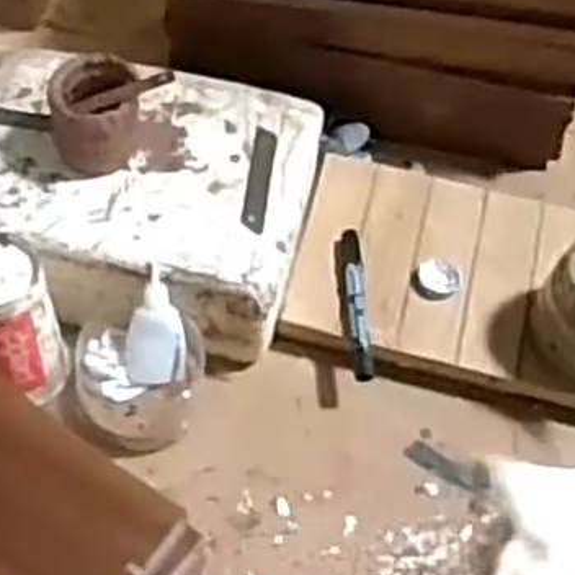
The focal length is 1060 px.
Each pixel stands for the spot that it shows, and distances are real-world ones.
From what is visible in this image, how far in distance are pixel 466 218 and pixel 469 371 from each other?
0.14 meters

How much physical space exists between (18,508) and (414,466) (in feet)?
0.94

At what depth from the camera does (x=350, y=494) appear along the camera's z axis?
2.461 feet

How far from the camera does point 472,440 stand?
0.78 metres

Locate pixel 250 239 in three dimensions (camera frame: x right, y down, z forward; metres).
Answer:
(-0.027, -0.033, 0.746)

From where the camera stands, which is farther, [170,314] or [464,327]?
[464,327]

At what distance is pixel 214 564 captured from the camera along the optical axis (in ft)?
2.31

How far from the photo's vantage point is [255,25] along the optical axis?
0.90m

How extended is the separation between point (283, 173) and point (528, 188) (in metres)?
0.26

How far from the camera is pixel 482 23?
2.843ft

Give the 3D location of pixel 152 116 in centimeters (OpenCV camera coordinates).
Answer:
(-10.3, -12.9, 80.4)

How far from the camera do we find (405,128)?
951 millimetres

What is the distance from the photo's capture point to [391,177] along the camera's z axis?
2.911ft

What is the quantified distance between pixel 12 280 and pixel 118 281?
86 millimetres

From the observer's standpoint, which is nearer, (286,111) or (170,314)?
(170,314)

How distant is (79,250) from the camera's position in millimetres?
725

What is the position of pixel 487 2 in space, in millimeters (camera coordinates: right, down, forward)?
(148, -214, 843)

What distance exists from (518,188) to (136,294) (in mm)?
376

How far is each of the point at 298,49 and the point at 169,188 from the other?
219mm

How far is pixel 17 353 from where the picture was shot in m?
0.70
